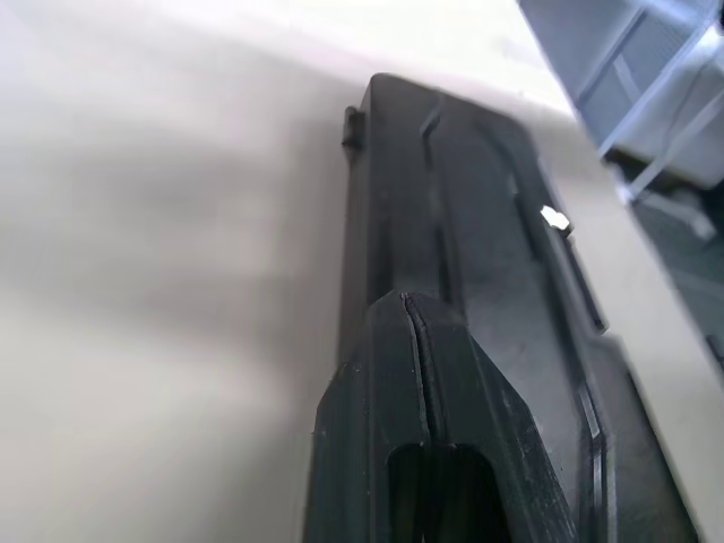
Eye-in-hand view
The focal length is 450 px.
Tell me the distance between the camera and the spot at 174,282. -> 4.5 in
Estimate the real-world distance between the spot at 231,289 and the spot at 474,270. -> 2.7 in
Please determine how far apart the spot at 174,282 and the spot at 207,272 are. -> 0.4 in
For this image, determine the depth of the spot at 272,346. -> 4.4 in
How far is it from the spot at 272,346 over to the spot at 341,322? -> 0.8 in
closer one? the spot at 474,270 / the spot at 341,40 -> the spot at 474,270
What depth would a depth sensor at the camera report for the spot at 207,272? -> 4.7 in
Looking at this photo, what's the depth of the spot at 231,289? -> 4.7 in
